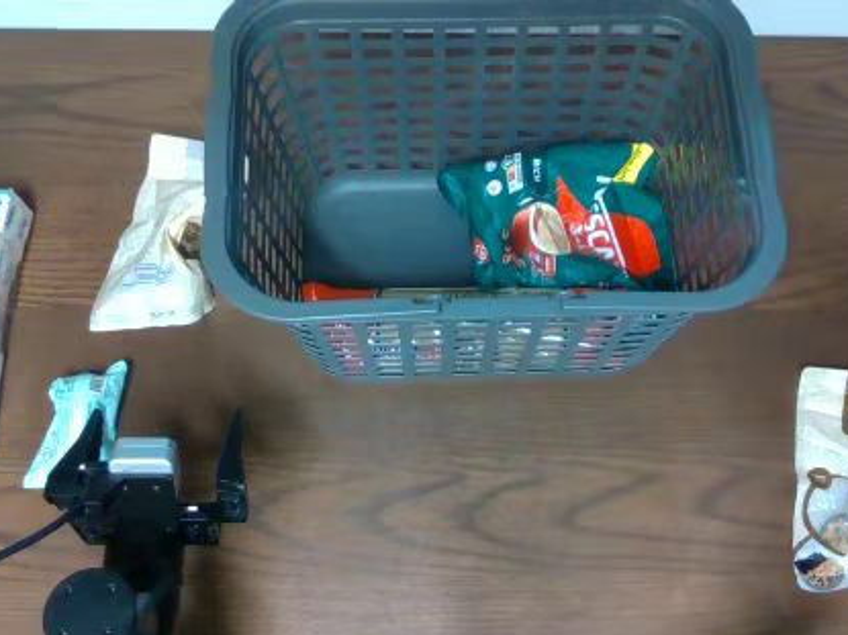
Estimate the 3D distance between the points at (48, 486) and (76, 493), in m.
0.021
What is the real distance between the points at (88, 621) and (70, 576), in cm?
3.3
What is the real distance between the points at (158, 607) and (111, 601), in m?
0.080
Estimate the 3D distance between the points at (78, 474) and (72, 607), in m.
0.139
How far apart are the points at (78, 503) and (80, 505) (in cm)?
0.2
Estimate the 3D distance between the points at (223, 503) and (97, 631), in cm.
15.7
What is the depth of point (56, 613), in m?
0.580
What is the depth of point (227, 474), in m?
0.704
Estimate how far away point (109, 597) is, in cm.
58.5
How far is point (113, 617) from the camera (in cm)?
58.0
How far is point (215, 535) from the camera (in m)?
0.719
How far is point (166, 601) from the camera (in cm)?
67.2
